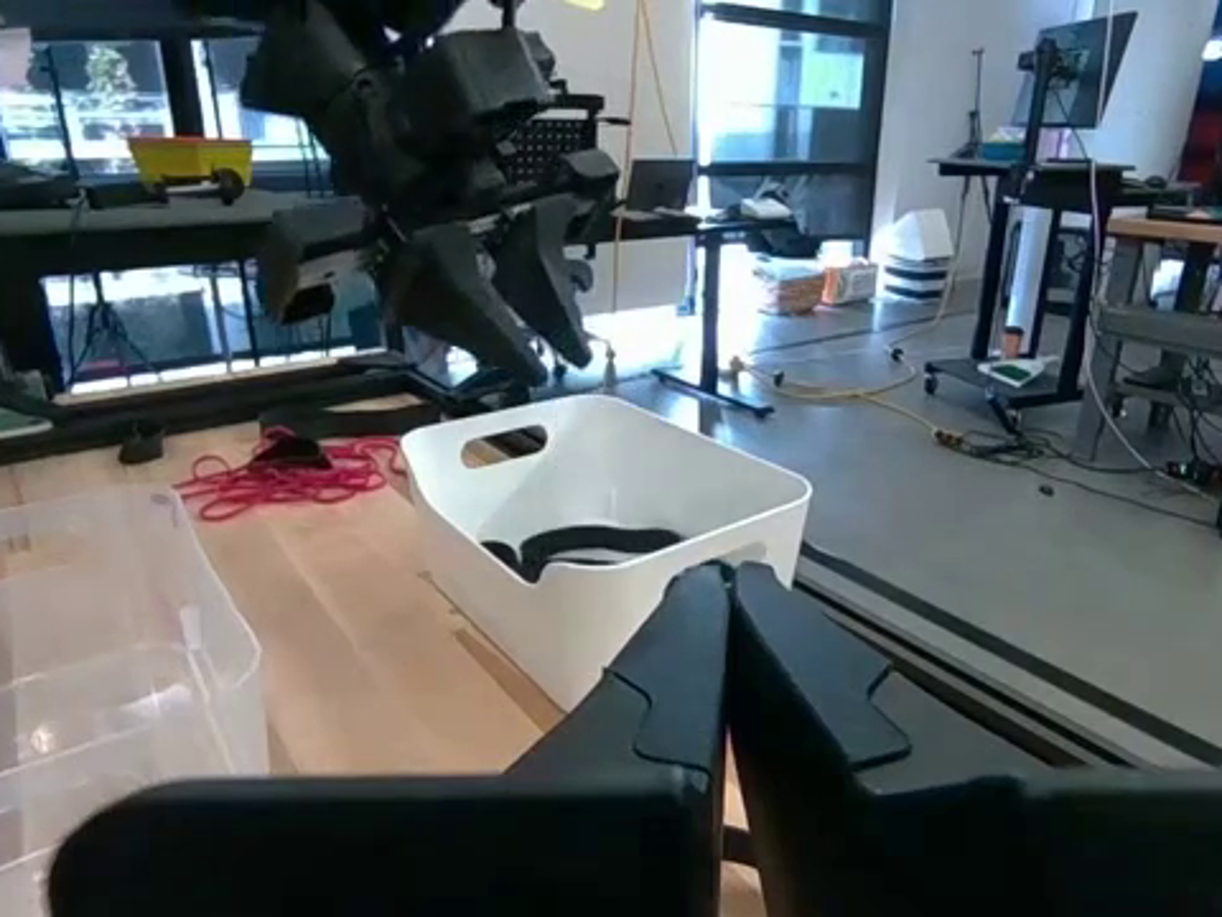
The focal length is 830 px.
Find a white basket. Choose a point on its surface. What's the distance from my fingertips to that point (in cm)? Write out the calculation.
Where the fingertips would meet: pixel (735, 606), depth ~ 10.9 cm
White basket: pixel (625, 472), depth ~ 51.5 cm
Forward = object depth - fingertip depth = 51.5 - 10.9 = 40.6 cm
Right of the fingertips ~ -2.9 cm
Down from the fingertips ~ -1.4 cm
Straight-line distance = sqrt(forward**2 + right**2 + down**2) = sqrt(40.6**2 + (-2.9)**2 + (-1.4)**2) = 40.7 cm
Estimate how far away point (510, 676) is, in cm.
38.4
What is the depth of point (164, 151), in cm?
122.9
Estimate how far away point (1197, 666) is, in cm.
187.2
